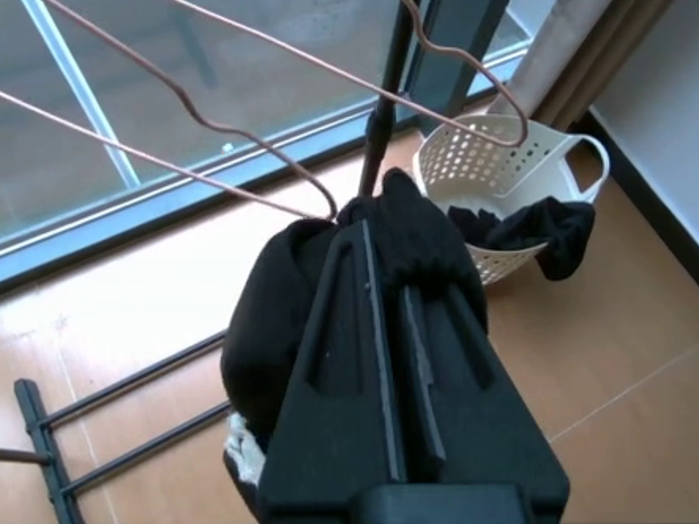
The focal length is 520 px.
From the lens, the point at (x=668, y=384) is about 55 in away.
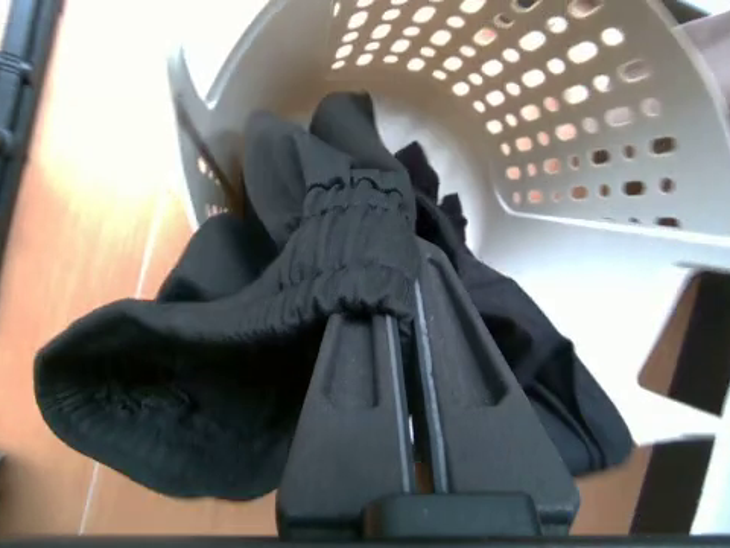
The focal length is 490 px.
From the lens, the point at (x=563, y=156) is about 21 in away.
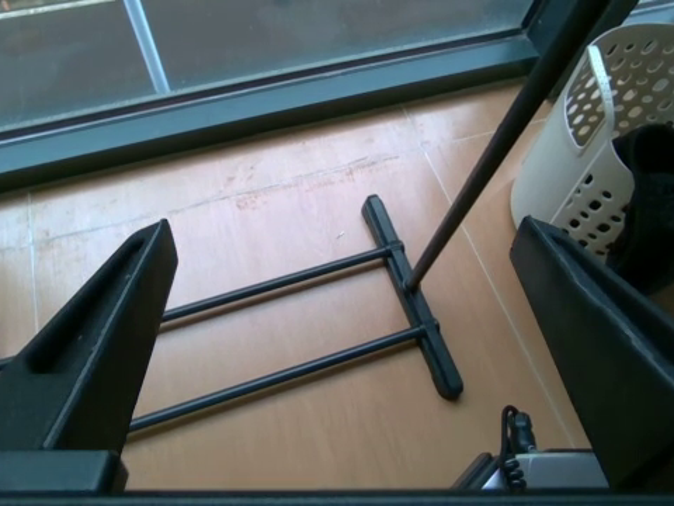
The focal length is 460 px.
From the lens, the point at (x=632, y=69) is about 11 in away.
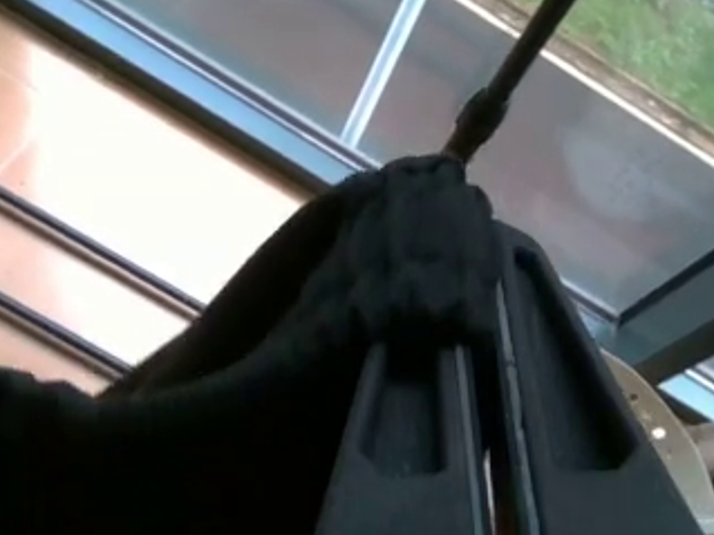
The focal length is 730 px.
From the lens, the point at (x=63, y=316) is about 49 in away.
